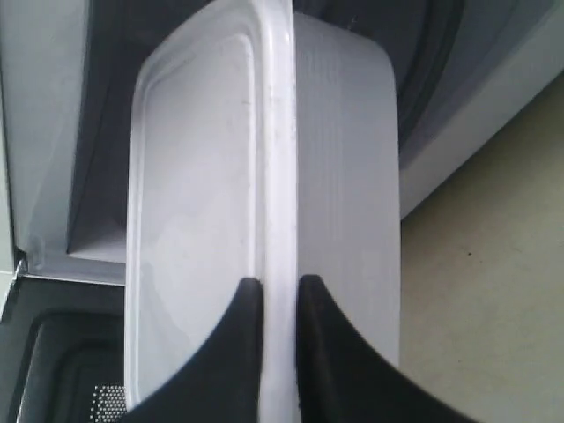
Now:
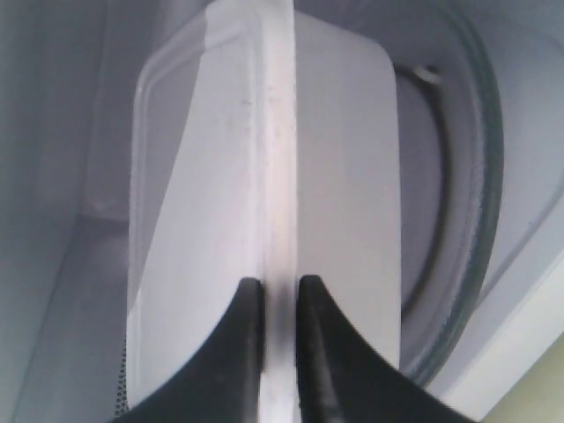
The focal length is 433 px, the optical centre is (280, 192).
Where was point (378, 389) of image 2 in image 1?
on the gripper
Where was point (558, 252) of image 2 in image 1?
[480, 85]
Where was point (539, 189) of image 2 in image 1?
[482, 38]
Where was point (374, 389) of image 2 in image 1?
on the gripper
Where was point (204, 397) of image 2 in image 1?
on the gripper
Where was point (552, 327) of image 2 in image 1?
[471, 143]
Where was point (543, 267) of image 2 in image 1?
[468, 96]
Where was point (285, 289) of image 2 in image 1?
moved
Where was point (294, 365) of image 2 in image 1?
moved
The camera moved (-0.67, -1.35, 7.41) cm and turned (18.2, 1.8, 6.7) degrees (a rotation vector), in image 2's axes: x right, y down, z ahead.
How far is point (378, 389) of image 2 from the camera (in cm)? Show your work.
Match in image 1: it moves with the camera, so can't triangulate
Depth ≈ 6.8 cm
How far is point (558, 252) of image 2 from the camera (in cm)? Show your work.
Match in image 1: (480, 85)
Lens distortion: small
With the camera's turn undone = (480, 85) rotated by (-18.2, -1.8, -6.7) degrees = (452, 204)
Parallax in x = 452 − 558 = -106 px
Pixels from centre = 452 − 280 = 172 px
Depth = (focal length × move right − pixels from centre × move ahead) / parallax = (433 × (-0.67) − 172 × 7.41) / (-106) = (-290.11 − 1274.52) / (-106) = -1564.63 / (-106) = 14.8 cm
